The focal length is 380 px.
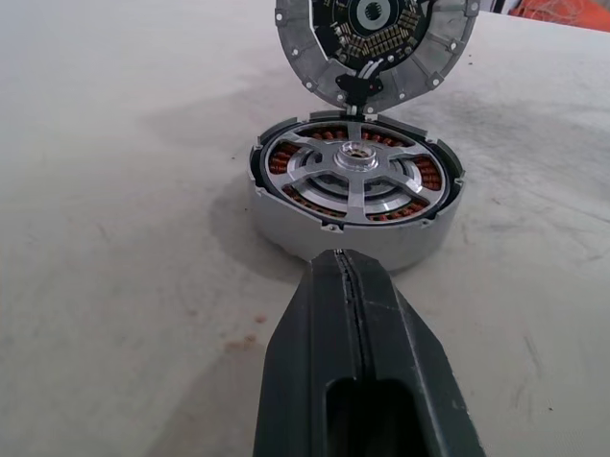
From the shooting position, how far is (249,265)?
14.0cm

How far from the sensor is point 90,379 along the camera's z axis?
0.11 m

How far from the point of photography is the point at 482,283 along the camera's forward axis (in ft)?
0.48

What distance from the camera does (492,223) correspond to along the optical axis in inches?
6.92

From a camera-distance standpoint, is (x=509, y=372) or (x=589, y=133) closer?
(x=509, y=372)

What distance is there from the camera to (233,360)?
11.2cm

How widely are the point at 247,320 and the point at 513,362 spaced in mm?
87

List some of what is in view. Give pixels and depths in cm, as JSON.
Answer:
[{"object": "spoked rotor", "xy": [357, 172], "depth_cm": 15.2}]

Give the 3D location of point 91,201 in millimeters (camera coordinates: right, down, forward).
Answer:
(-94, -12, 166)

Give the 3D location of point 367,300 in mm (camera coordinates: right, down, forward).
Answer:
(11, 13, 69)

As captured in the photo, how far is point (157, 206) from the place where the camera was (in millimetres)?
165

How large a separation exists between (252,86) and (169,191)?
125 millimetres

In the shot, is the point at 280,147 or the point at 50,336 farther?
the point at 280,147

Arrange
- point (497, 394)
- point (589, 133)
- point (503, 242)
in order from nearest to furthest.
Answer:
point (497, 394), point (503, 242), point (589, 133)

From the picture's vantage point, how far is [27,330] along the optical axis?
0.385 ft

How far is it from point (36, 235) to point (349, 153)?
0.424ft

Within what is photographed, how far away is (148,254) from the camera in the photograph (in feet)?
0.47
